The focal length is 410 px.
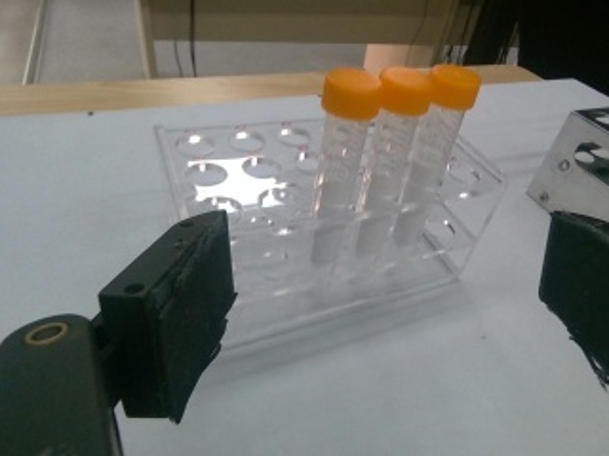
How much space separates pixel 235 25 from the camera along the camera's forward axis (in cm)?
141.6

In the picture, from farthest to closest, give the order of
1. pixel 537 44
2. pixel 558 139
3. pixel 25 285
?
pixel 537 44 → pixel 558 139 → pixel 25 285

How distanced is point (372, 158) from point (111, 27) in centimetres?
267.4

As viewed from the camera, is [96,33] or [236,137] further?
[96,33]

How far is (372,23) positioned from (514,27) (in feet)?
1.684

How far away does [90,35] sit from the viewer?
224.9 cm

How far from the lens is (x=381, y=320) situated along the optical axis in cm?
21.4

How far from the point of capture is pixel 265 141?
0.658ft

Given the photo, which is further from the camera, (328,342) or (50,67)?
(50,67)

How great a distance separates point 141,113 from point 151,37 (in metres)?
1.220

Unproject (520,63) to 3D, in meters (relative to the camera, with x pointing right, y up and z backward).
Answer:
(0.751, 0.573, -1.361)

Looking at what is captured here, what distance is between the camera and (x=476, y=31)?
1.382 metres

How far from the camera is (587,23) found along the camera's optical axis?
3.561ft

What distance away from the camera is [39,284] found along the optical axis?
0.700 ft

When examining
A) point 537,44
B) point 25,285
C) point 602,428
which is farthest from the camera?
point 537,44

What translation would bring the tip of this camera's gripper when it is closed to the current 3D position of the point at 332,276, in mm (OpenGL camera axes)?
(-7, -17, -90)

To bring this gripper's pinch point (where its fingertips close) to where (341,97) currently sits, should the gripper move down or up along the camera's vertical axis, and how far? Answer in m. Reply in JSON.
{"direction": "up", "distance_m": 0.050}

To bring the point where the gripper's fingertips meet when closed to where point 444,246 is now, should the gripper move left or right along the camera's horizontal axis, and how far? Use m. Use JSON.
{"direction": "right", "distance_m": 0.053}

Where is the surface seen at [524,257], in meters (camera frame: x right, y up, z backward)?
(0.146, -0.020, -0.260)

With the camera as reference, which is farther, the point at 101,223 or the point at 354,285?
the point at 101,223

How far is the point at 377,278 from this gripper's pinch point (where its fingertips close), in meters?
0.125

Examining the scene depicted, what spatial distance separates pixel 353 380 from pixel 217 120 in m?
0.248

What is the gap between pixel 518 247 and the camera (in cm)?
26.7

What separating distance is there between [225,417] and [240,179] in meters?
0.098

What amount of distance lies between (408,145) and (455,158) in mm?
59

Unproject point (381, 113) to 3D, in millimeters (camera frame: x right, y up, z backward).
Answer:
(29, 43, -151)

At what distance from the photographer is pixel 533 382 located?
0.193 metres
